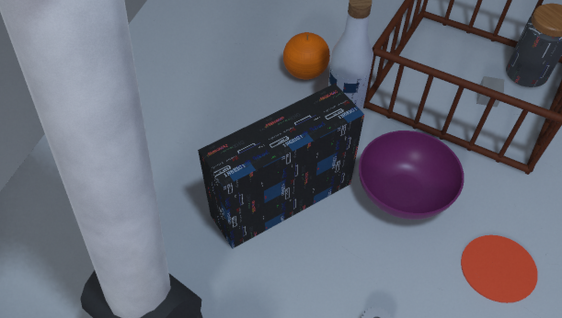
farther from camera (the coaster at (x=498, y=268) vs the jar at (x=542, y=44)): The jar.
farther from camera (the point at (x=554, y=123) vs the box at (x=281, y=164)): The point at (x=554, y=123).
farther from camera (the bowl at (x=410, y=175) vs the point at (x=112, y=124)): The bowl at (x=410, y=175).
farther from camera (the point at (x=61, y=116) vs the point at (x=340, y=317)): The point at (x=340, y=317).
farther from camera (the point at (x=405, y=224) vs the point at (x=95, y=239)): The point at (x=405, y=224).
spatial distance the point at (x=340, y=317) to the jar at (x=542, y=44): 0.531 m.
depth to the point at (x=426, y=198): 0.839 m.
estimated 3D distance, the coaster at (x=498, y=268) to the bowl at (x=410, y=175): 0.183 m.
